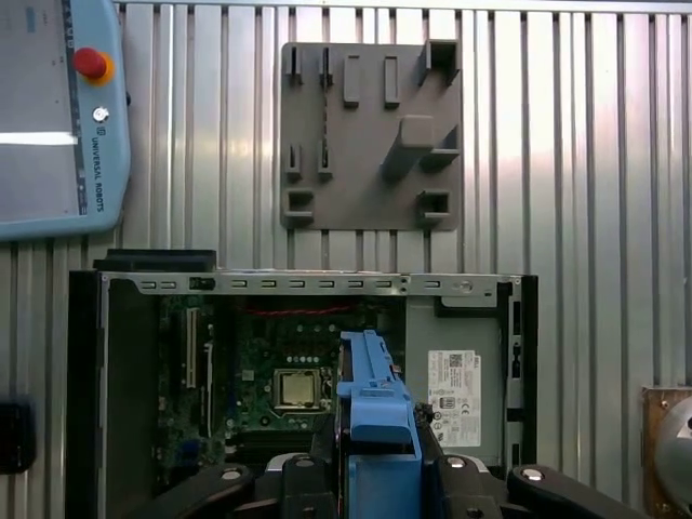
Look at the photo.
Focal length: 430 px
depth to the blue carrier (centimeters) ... 17.3
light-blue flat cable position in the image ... light-blue flat cable not visible
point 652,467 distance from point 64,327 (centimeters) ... 70.6
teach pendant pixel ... 54,108
